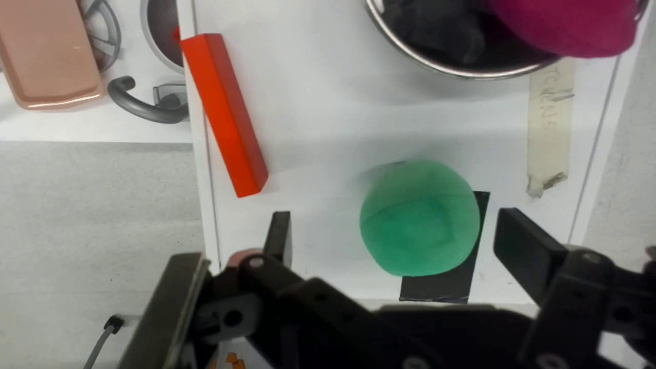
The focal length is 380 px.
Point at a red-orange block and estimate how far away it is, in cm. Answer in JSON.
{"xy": [225, 115], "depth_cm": 20.2}
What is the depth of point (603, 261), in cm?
11.3
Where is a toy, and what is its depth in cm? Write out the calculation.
Location: (419, 246)
Edge pixels: (360, 225), (479, 210)
Size in pixels = sqrt((479 - 360)^2 + (225 - 210)^2) = 120 px
Real size: about 6.5 cm
Distance = focal length * real size / size in pixels = 380 * 6.5 / 120 = 20.6 cm
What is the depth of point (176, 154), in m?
1.09
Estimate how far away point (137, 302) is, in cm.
127.0
